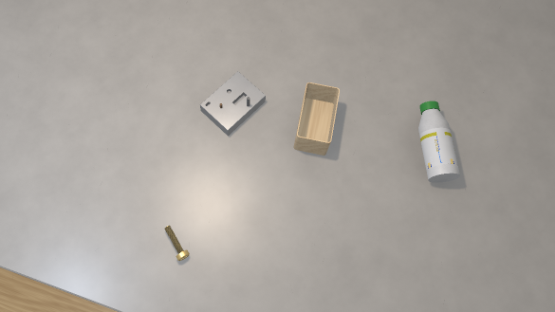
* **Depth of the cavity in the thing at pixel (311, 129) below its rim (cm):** 5.4 centimeters
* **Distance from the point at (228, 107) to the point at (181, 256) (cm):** 24.5 centimeters
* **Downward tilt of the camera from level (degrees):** 70 deg
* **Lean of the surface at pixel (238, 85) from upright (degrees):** 90 deg
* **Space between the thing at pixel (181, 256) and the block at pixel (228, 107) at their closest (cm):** 17.1 centimeters
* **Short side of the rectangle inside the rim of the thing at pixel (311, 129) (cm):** 5.1 centimeters
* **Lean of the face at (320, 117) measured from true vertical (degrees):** 90 deg
